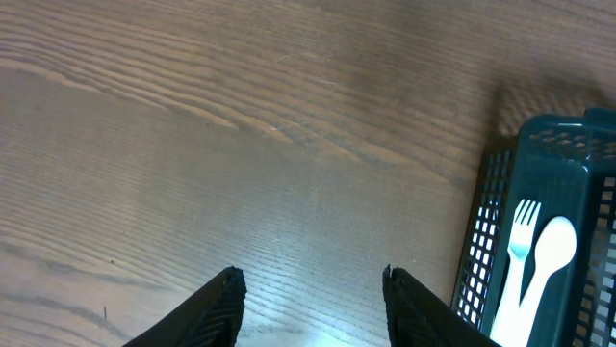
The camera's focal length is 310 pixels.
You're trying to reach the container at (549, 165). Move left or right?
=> right
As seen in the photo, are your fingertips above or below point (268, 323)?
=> above
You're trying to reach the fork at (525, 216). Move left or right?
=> right
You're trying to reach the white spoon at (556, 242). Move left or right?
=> right
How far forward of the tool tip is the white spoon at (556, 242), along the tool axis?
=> 16.7 cm
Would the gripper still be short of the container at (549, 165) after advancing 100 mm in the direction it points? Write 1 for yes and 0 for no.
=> 1
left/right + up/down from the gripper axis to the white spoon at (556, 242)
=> right 23.6 cm, then down 11.7 cm
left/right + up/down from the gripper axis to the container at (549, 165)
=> right 23.2 cm, then down 5.3 cm
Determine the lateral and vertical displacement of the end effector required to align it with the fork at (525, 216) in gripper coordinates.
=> right 20.8 cm, then down 9.7 cm
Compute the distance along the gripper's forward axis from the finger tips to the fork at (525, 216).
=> 18.2 cm
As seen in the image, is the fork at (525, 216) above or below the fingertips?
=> above
